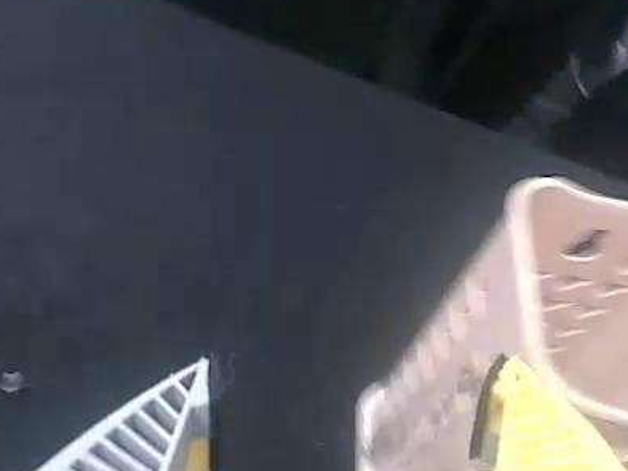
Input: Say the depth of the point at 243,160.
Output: Looks like 0.389 metres.
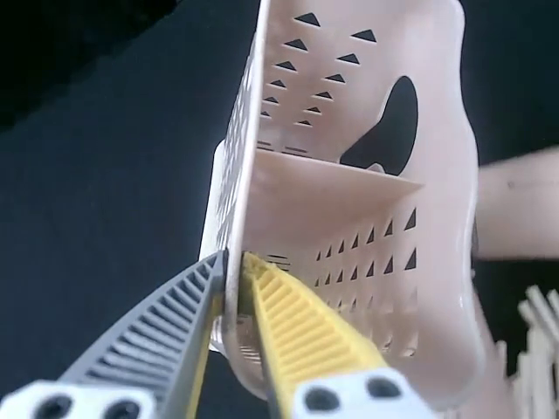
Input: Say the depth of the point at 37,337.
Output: Looks like 0.330 metres.
